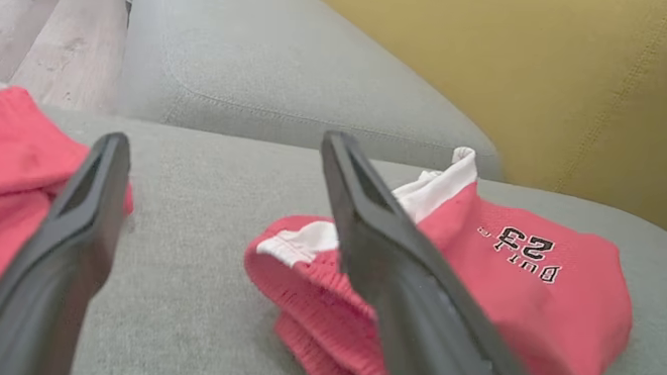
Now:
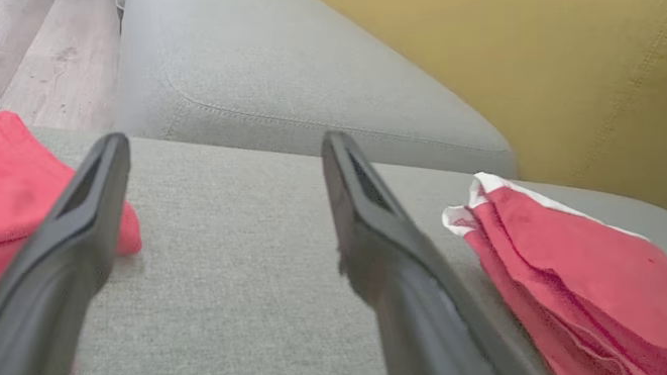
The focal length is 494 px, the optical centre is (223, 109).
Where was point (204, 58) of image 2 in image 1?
[205, 51]
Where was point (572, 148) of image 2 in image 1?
[557, 155]
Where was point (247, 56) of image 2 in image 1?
[247, 51]
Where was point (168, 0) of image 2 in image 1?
out of view
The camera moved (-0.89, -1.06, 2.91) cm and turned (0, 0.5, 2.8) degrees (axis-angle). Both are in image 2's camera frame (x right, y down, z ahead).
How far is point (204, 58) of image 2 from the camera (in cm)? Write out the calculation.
Match in image 1: (205, 51)
Lens distortion: small
Corrected for the turn = (205, 51) rotated by (0, -0.5, -2.8) degrees = (198, 52)
Disparity in x = 198 - 204 = -6 px, too small to triangulate
Estimated depth ≈ 69.0 cm
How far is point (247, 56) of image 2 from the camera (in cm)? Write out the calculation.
Match in image 1: (247, 51)
Lens distortion: small
Corrected for the turn = (247, 51) rotated by (0, -0.5, -2.8) degrees = (240, 50)
Disparity in x = 240 - 247 = -7 px, too small to triangulate
Estimated depth ≈ 71.4 cm
